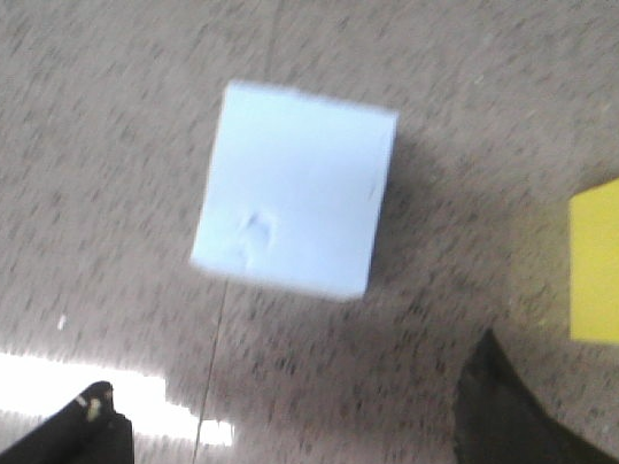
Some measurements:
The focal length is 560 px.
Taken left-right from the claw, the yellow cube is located 12.6 cm to the right.
